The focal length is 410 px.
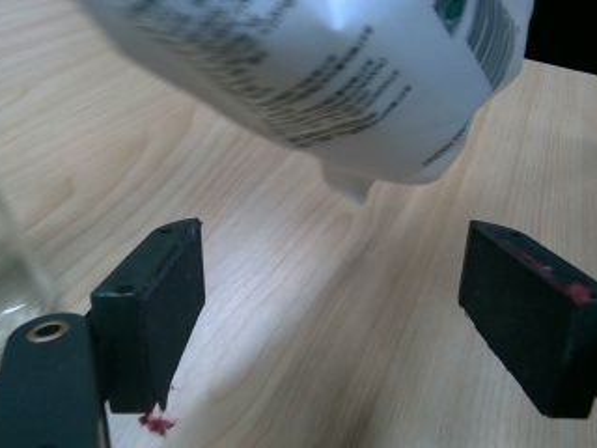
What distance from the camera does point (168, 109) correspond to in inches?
10.02

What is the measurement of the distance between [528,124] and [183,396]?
271mm

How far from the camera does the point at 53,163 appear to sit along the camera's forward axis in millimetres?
207

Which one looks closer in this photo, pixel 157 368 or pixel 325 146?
pixel 157 368

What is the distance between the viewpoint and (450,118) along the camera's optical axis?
0.112 metres

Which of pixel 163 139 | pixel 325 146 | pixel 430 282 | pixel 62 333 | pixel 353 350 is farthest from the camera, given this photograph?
pixel 163 139

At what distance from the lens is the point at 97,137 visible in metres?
0.227

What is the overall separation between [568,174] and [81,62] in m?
0.333

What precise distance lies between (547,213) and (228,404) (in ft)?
0.593

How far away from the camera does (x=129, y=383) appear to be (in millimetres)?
69

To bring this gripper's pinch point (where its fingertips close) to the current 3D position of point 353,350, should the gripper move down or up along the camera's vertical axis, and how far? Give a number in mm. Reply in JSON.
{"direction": "down", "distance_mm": 37}

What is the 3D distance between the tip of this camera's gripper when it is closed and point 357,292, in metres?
0.055

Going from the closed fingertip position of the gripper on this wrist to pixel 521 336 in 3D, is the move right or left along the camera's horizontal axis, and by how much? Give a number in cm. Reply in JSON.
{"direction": "right", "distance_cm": 3.6}

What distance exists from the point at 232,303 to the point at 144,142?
0.397 ft

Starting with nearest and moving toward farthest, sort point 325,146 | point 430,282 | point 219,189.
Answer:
point 325,146 → point 430,282 → point 219,189

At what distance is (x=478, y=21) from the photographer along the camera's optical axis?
10.2 centimetres

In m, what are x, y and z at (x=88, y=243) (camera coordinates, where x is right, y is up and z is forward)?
(-0.089, -0.008, 0.170)

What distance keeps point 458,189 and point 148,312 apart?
187mm

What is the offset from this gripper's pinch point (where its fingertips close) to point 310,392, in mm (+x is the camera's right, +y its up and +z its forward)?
(-4, -47, 18)

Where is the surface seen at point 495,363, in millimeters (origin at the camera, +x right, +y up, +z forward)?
(70, -49, 144)

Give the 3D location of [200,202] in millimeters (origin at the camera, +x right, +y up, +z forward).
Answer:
(-47, 10, 194)

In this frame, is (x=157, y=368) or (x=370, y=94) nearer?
(x=157, y=368)

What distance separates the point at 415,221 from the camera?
0.641 ft

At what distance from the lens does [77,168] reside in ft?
0.674

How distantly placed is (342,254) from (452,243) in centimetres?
5.3

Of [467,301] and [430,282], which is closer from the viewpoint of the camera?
[467,301]

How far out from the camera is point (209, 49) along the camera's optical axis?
8.5cm
